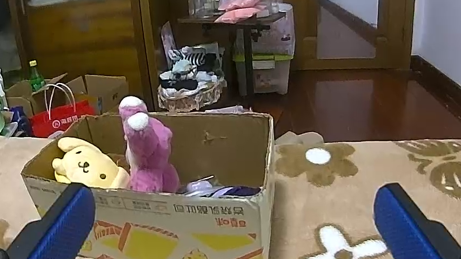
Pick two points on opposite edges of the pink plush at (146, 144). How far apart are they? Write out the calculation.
True size ≈ 4.1 cm
Edge pixels: (127, 147), (170, 142)
Size in the image = √((170 - 127)² + (147 - 142)²) = 43 px
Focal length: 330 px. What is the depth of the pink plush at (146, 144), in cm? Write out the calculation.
Depth = focal length × true size / size in the image = 330 × 4.1 / 43 = 31.5 cm
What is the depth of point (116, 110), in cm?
128.0
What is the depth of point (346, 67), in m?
2.055
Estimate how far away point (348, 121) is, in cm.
148.4
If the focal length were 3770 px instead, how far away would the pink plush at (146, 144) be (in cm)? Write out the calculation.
Depth = focal length × true size / size in the image = 3770 × 4.1 / 43 = 359.5 cm
